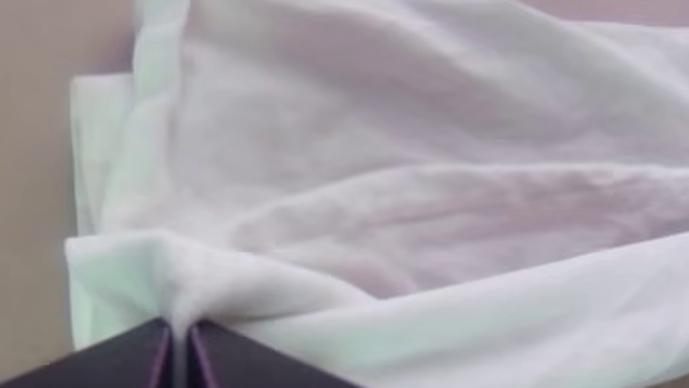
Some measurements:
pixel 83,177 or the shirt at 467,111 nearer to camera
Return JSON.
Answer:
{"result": "pixel 83,177"}
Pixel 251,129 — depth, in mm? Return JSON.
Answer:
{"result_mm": 219}
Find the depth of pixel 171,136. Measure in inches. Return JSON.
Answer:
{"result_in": 8.5}
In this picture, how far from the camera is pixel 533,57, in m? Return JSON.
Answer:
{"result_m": 0.287}
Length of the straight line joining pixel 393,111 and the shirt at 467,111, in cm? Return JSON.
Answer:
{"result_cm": 3.7}
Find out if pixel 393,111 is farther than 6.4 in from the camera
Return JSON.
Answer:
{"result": true}
